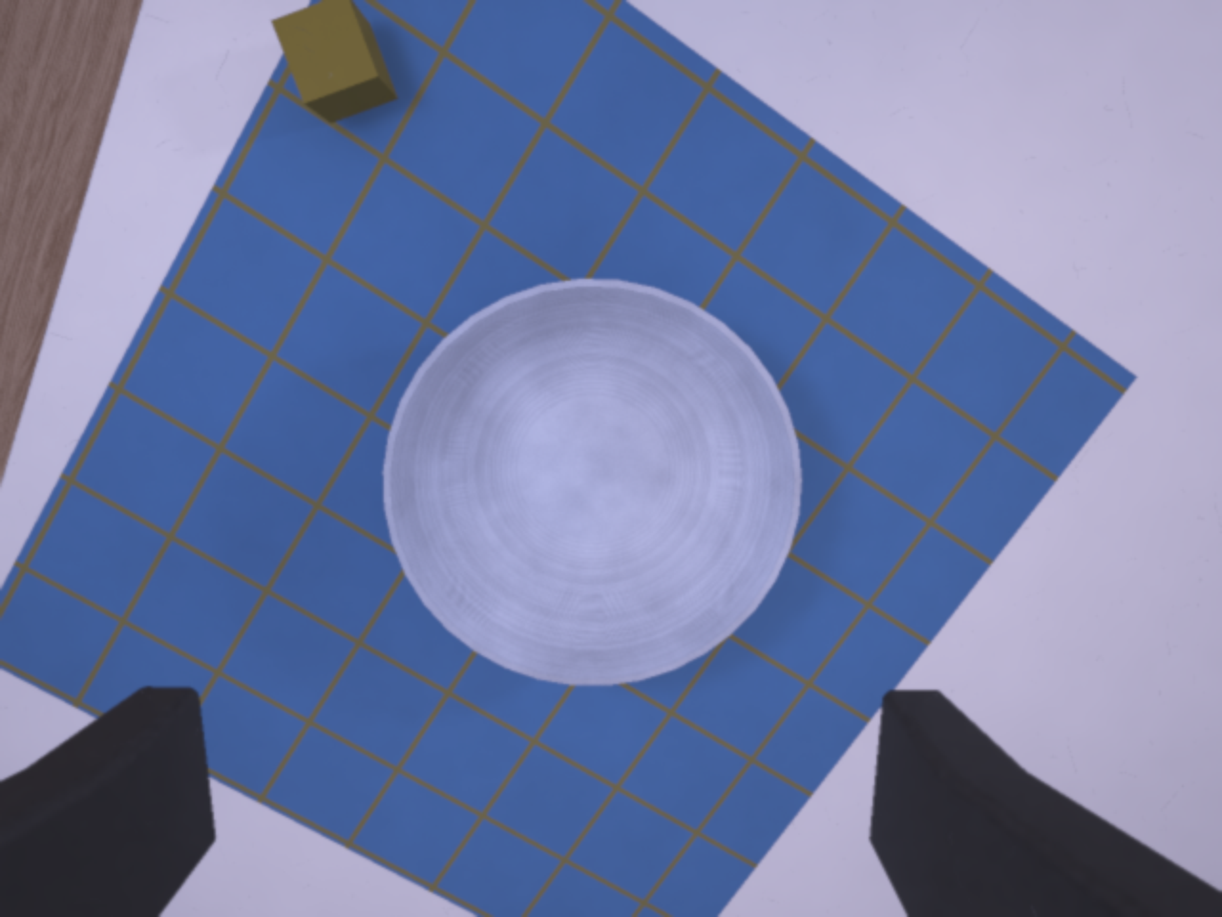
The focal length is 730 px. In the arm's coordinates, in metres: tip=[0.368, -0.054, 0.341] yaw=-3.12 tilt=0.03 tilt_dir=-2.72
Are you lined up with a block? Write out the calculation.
Block: at (335, 60)
Spot straight below the gripper: (577, 424)
Error right in the image ≈ -0.100 m
Error up in the image ≈ 0.158 m
Image right, in the arm's axes = (cos(yaw), sin(yaw)) = (cos(-3.12), sin(-3.12)) = (-1.000, -0.022)
Image up, in the arm's axes = (-sin(yaw), cos(yaw)) = (0.022, -1.000)
Move = error right × image right + error up × image up = -0.100 × (-1.000, -0.022) + 0.158 × (0.022, -1.000) = (0.103, -0.156) m
Goal = tip + move = (0.368, -0.054) + (0.103, -0.156) = (0.471, -0.210) m
Length of the move = √(0.103² + (-0.156)²) = 0.187 m
Lined up (within 0.02 m)? 0.187 ≥ 0.02, so no
